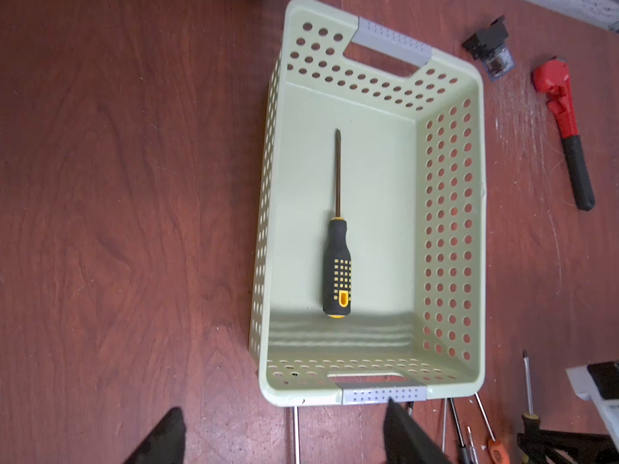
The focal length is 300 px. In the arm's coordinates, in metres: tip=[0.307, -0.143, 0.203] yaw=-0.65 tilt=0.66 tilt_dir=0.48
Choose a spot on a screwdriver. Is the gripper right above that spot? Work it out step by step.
Screwdriver: at (336, 255)
Going straight down, the gripper lands at: (220, 328)
Gap right in the picture ≈ 0.109 m
Gap up in the picture ≈ 0.065 m
Picture right, in the arm's axes = (cos(yaw), sin(yaw)) = (cos(-0.65), sin(-0.65)) = (0.796, -0.605)
Picture up, in the arm's axes = (-sin(yaw), cos(yaw)) = (0.605, 0.796)
Move = gap right * picture right + gap up * picture up = 0.109 * (0.796, -0.605) + 0.065 * (0.605, 0.796) = (0.126, -0.014) m
New position = tip + move = (0.307, -0.143) + (0.126, -0.014) = (0.433, -0.157) m
Distance to move = sqrt(0.126^2 + (-0.014)^2) = 0.127 m
Lined up (within 0.02 m)? 0.127 >= 0.02, so no
